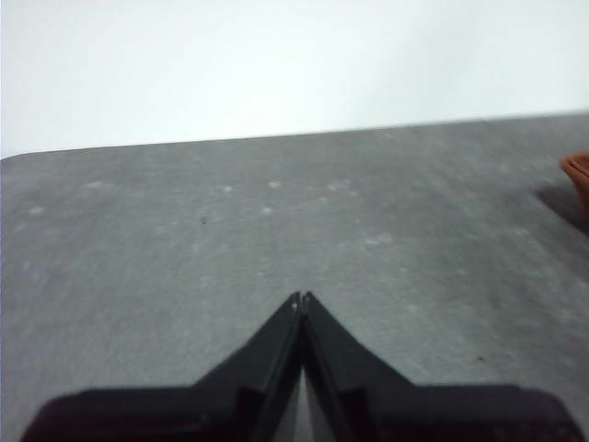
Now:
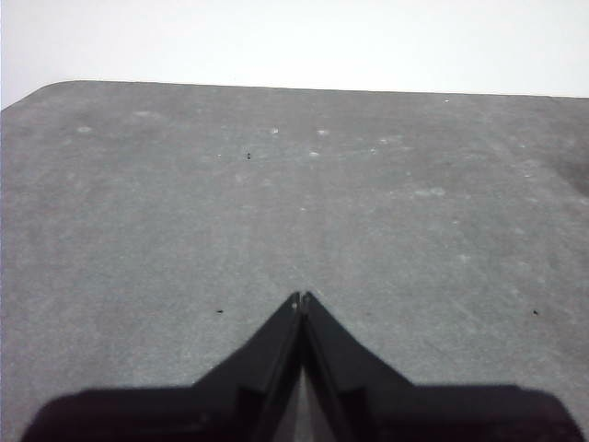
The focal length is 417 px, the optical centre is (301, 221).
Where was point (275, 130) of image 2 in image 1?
[228, 187]
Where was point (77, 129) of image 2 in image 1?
[29, 211]
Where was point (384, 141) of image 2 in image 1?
[333, 188]
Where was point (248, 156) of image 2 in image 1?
[203, 220]
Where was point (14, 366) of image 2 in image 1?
out of view
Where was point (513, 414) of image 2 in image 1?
on the gripper
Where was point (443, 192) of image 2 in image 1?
[391, 239]
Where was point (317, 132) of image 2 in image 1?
[269, 185]
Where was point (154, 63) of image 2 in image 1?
[101, 128]
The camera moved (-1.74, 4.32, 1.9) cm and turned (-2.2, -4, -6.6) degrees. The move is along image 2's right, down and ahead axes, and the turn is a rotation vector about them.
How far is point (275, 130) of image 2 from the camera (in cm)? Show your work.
In image 1: (228, 187)
Lens distortion: small
Without the rotation = (228, 187) rotated by (2.2, 4, 6.6) degrees = (263, 165)
Disparity in y = 165 − 130 = 35 px
Pixels from centre = 165 − 221 = -56 px
Depth = (focal length × move down − pixels from centre × move ahead) / disparity = (417 × 4.32 − (-56) × 1.9) / 35 = (1801.44 − (-106.4)) / 35 = 1907.84 / 35 = 54.5 cm
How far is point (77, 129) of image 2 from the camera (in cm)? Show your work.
In image 1: (29, 211)
Lens distortion: small
Without the rotation = (29, 211) rotated by (2.2, 4, 6.6) degrees = (72, 167)
Disparity in y = 167 − 129 = 38 px
Pixels from centre = 167 − 221 = -54 px
Depth = (focal length × move down − pixels from centre × move ahead) / disparity = (417 × 4.32 − (-54) × 1.9) / 38 = (1801.44 − (-102.6)) / 38 = 1904.04 / 38 = 50.1 cm
